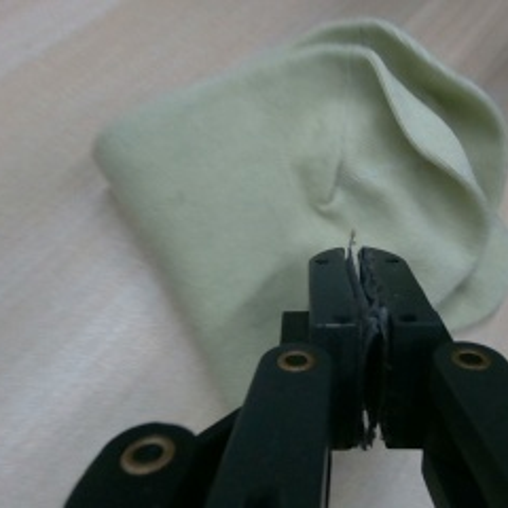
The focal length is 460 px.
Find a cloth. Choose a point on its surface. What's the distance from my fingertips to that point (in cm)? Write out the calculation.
Where the fingertips would meet: pixel (356, 284), depth ≈ 11.4 cm
Cloth: pixel (335, 142), depth ≈ 11.3 cm
Ahead = object depth - fingertip depth = 11.3 - 11.4 = -0.1 cm
Right of the fingertips ≈ -0.5 cm
Down from the fingertips ≈ -3.5 cm
Straight-line distance = √(ahead² + right² + down²) = √((-0.1)² + (-0.5)² + (-3.5)²) = 3.5 cm
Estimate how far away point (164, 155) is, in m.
0.10
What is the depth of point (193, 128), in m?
0.11
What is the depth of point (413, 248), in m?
0.12
